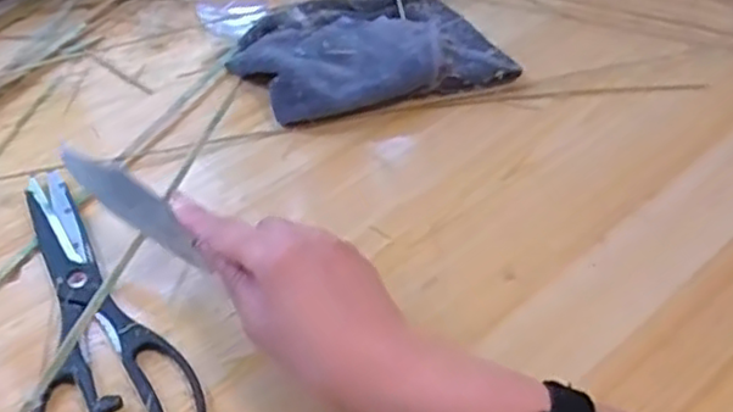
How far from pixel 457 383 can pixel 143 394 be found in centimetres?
16.8

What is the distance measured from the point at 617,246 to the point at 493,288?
8.4cm

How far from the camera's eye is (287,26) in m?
0.590

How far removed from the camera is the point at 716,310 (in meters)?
0.489

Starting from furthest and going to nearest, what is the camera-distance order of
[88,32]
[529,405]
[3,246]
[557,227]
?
[88,32] > [557,227] > [3,246] > [529,405]

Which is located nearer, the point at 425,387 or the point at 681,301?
the point at 425,387

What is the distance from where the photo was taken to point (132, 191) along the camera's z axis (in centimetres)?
43.3

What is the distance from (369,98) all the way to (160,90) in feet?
0.490

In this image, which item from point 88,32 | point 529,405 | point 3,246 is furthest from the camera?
point 88,32

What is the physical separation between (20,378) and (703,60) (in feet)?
1.767

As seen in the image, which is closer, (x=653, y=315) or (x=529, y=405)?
(x=529, y=405)

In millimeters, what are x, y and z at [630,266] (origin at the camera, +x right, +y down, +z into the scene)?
(158, 37, 493)

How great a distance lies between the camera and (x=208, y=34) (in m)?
0.607

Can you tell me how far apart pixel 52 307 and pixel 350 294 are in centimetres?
18.3

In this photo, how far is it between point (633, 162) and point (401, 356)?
0.900 ft

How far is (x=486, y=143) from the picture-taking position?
1.838ft

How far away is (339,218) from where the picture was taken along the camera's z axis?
0.509 metres

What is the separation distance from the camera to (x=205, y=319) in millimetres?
455

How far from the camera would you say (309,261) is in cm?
37.6

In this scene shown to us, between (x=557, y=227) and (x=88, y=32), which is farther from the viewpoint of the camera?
(x=88, y=32)

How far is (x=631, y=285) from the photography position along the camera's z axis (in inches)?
19.06

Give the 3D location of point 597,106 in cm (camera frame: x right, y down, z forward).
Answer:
(16.6, -7.2, 59.3)

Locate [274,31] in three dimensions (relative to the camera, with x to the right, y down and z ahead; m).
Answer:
(-0.068, -0.129, 0.590)
